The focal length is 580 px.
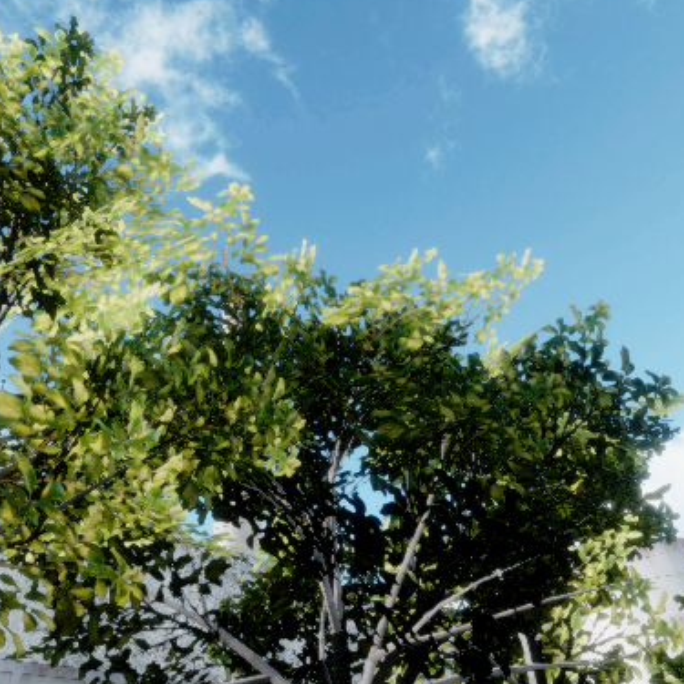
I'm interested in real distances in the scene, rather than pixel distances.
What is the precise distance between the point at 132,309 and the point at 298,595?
4.84 metres

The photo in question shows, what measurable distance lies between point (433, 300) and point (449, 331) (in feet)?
2.13

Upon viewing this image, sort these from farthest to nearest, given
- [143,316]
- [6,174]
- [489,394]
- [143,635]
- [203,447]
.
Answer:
[143,635], [489,394], [203,447], [143,316], [6,174]

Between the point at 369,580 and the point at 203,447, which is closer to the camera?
the point at 203,447

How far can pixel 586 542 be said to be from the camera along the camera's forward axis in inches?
449

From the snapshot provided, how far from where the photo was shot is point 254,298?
746 centimetres

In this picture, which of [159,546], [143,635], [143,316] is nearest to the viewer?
[143,316]

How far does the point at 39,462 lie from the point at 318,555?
10.7 ft

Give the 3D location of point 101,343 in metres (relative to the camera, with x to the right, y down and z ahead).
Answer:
(-2.05, 0.00, 4.94)

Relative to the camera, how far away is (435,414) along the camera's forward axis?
6.15 meters

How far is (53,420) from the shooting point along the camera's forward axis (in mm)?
4106

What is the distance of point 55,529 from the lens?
3.38m

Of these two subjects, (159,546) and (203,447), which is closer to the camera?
(203,447)

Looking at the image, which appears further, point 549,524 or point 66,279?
point 549,524

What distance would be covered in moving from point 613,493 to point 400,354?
20.8 ft

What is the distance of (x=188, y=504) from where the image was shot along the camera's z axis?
4383mm

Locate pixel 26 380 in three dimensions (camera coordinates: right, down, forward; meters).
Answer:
(-2.44, 0.28, 4.51)

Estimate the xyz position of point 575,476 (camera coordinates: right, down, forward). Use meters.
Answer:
(2.50, 1.42, 6.46)

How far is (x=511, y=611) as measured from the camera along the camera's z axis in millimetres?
6532

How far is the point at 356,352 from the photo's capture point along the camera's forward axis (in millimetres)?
6034

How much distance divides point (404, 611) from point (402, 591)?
1522 mm

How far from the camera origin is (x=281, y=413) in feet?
18.5

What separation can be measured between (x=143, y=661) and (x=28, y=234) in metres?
9.41
